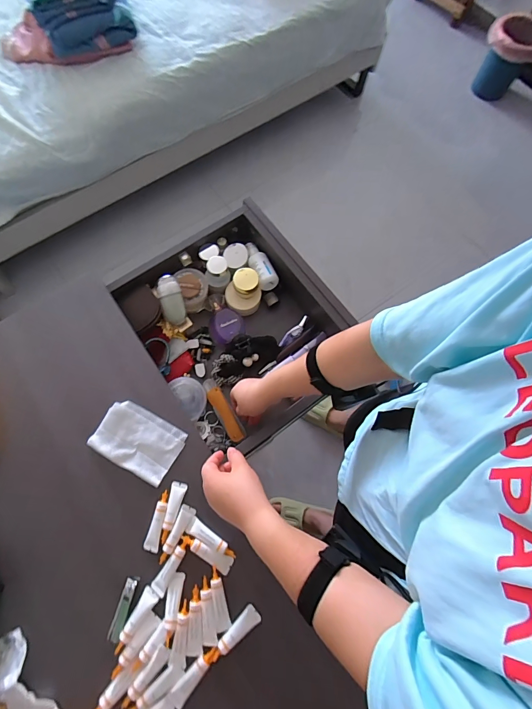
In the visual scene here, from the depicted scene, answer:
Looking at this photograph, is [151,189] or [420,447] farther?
[151,189]

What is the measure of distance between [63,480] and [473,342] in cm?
59.6

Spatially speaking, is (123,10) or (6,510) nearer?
(6,510)

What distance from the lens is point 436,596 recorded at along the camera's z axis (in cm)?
27.9

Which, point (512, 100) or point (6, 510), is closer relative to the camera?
point (6, 510)

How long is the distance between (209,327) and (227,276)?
11.4 centimetres

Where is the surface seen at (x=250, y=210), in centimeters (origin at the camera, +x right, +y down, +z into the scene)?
(-3.4, -30.6, 72.6)

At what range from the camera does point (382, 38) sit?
65.92 inches

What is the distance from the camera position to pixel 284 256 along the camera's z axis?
721 millimetres

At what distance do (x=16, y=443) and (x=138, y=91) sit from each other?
1271mm

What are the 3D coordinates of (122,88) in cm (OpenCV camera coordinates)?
(-52.0, -96.4, 119.0)

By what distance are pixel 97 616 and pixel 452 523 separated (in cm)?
51.0

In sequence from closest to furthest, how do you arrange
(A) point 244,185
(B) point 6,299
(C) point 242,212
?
(C) point 242,212
(B) point 6,299
(A) point 244,185

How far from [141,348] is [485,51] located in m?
2.66

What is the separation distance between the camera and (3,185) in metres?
1.04

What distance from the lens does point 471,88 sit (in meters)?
2.09

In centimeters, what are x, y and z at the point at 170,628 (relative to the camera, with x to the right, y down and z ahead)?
(-13.3, 37.5, 49.4)

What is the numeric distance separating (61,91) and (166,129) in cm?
35.9

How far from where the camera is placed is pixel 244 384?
61.5cm

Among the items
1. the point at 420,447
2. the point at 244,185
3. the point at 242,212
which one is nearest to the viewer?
the point at 420,447

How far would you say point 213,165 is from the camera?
1601 mm

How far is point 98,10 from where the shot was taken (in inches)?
41.16

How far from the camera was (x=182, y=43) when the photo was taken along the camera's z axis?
124.1 centimetres
